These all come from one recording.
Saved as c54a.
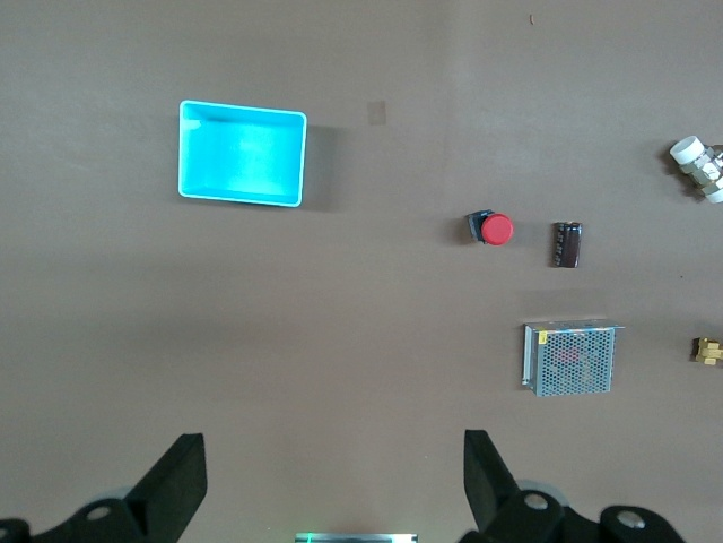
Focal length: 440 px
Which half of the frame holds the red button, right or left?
right
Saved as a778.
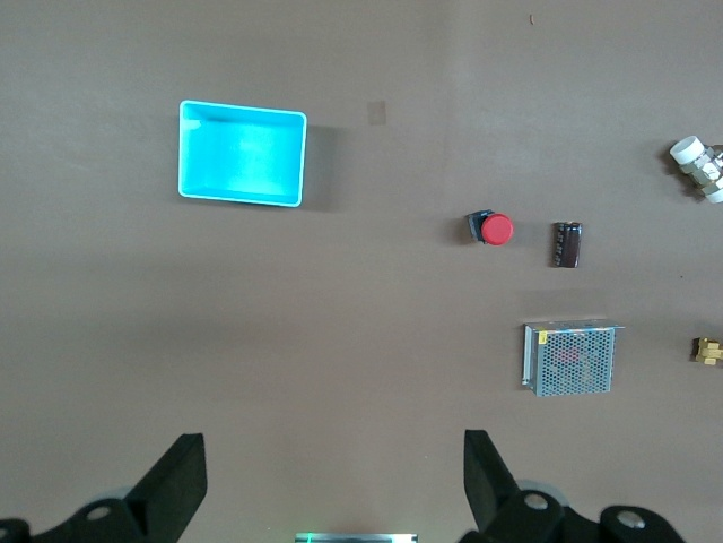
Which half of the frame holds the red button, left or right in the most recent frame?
right
